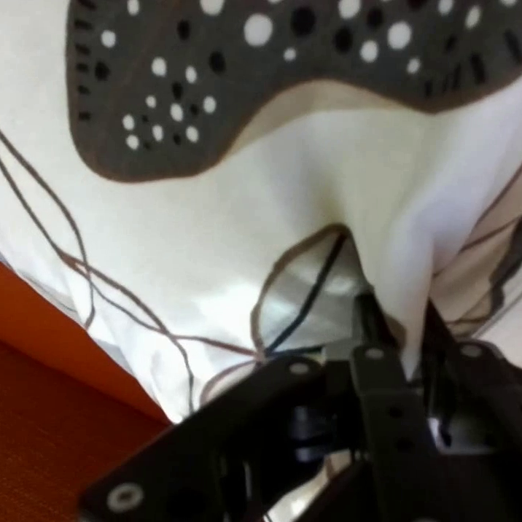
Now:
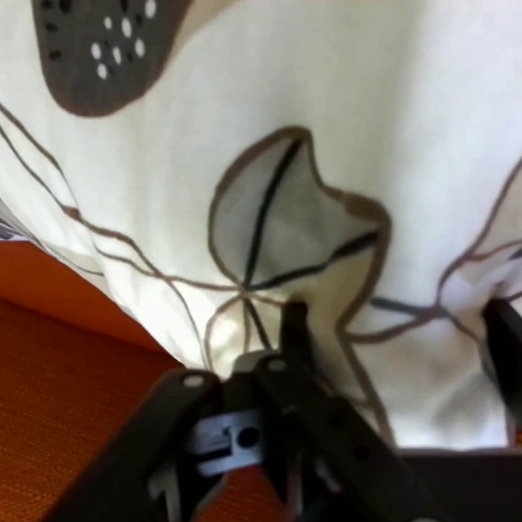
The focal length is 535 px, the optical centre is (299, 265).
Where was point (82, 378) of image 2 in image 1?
[29, 421]
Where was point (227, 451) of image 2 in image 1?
on the gripper
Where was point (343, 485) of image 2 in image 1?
on the gripper
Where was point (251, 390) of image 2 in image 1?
on the gripper
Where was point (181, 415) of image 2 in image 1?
on the gripper
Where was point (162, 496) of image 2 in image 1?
on the gripper
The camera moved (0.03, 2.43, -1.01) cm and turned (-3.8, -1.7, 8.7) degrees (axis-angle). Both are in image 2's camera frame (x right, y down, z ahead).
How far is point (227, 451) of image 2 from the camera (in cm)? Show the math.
Same point in image 1: it moves with the camera, so can't triangulate
Depth ~ 11.6 cm
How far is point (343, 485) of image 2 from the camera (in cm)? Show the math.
Same point in image 1: it moves with the camera, so can't triangulate
Depth ~ 8.1 cm
